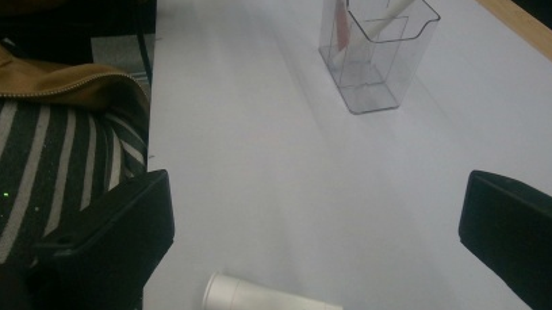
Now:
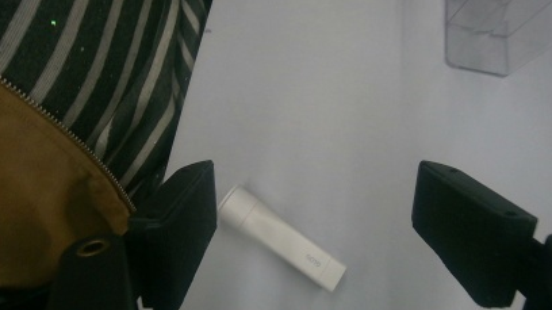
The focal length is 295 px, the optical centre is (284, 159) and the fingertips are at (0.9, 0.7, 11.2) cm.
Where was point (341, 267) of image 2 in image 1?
[338, 308]
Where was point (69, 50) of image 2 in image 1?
[24, 214]
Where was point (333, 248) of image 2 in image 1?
[327, 297]
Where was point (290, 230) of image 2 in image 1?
[279, 294]
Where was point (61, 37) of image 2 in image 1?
[15, 204]
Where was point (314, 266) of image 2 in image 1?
out of view
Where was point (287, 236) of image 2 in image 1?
[278, 300]
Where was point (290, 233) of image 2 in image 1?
[280, 297]
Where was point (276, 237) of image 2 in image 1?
[267, 305]
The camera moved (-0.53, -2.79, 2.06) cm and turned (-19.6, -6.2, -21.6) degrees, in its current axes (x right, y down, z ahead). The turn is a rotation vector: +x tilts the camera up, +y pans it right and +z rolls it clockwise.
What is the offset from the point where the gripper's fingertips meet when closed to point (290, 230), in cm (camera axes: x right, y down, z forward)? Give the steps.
Same point in image 1: (279, 294)
Lens distortion: small
Without the rotation = (279, 294) rotated by (19.6, 6.2, 21.6) degrees = (282, 182)
Parallax in y = 182 - 230 = -48 px
Pixels from centre = 182 - 159 = 23 px
Depth = (focal length * move down - pixels from centre * move ahead) / parallax = (295 * (-2.79) - 23 * 2.06) / (-48) = (-823.05 - 47.38) / (-48) = -870.43 / (-48) = 18.1 cm
Right of the camera = (x - centre x) * depth / focal length = (290 - 284) * 18.1 / 295 = 0.4 cm
Down from the camera = (y - centre y) * depth / focal length = (230 - 159) * 18.1 / 295 = 4.4 cm
From the fingertips = (right, down, depth) - fingertips = (0.4, 4.4, 18.1) - (0.9, 0.7, 11.2) = (-0.5, 3.7, 6.9) cm
Would closing now pinch that exact spot? no
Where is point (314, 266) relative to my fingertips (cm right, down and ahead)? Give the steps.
Same point in image 1: out of view, so can't triangulate
Depth ≈ 18.1 cm
Right of the camera = (x - centre x) * depth / focal length = (314 - 284) * 18.1 / 295 = 1.8 cm
Down from the camera = (y - centre y) * depth / focal length = (266 - 159) * 18.1 / 295 = 6.6 cm
From the fingertips = (right, down, depth) - fingertips = (1.8, 6.6, 18.1) - (0.9, 0.7, 11.2) = (0.9, 5.9, 6.9) cm
Would closing now pinch that exact spot? no
